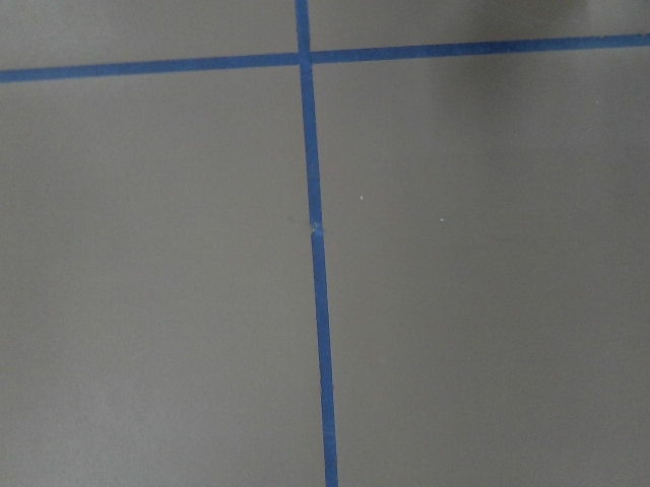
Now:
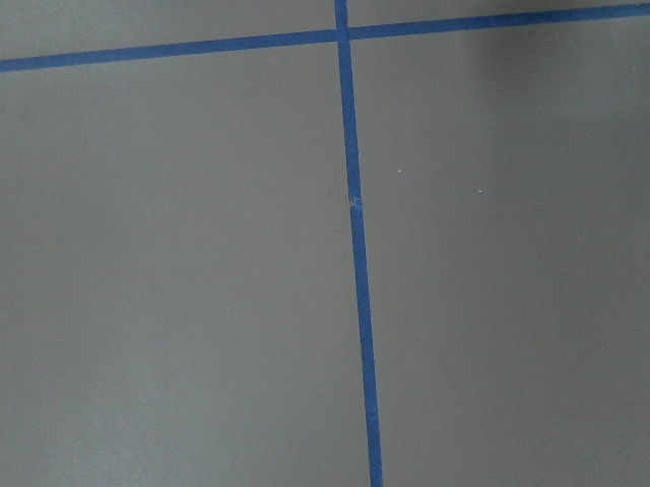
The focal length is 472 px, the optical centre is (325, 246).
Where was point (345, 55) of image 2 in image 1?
[307, 79]
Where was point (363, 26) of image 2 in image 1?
[325, 51]
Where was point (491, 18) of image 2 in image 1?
[455, 45]
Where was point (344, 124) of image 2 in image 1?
[306, 149]
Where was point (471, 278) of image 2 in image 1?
[430, 306]
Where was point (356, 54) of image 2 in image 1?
[319, 78]
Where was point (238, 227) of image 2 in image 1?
[196, 252]
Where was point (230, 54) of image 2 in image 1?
[189, 74]
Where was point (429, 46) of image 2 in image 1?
[392, 71]
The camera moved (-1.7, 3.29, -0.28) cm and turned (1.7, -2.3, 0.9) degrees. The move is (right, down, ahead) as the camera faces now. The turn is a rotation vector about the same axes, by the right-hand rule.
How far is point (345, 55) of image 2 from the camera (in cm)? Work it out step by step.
Match in image 1: (307, 79)
Lens distortion: small
Without the rotation = (307, 79) rotated by (-1.7, 2.3, -0.9) degrees = (324, 95)
Shift in y = 95 - 55 = 40 px
Pixels from centre = 95 - 246 = -151 px
Depth = (focal length × move down - pixels from centre × move ahead) / shift = (472 × 3.29 - (-151) × (-0.28)) / 40 = (1552.88 - 42.28) / 40 = 1510.6 / 40 = 37.8 cm
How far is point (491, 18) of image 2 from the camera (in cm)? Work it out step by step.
Match in image 1: (455, 45)
Lens distortion: small
Without the rotation = (455, 45) rotated by (-1.7, 2.3, -0.9) degrees = (471, 57)
Shift in y = 57 - 18 = 39 px
Pixels from centre = 57 - 246 = -189 px
Depth = (focal length × move down - pixels from centre × move ahead) / shift = (472 × 3.29 - (-189) × (-0.28)) / 39 = (1552.88 - 52.92) / 39 = 1499.96 / 39 = 38.5 cm
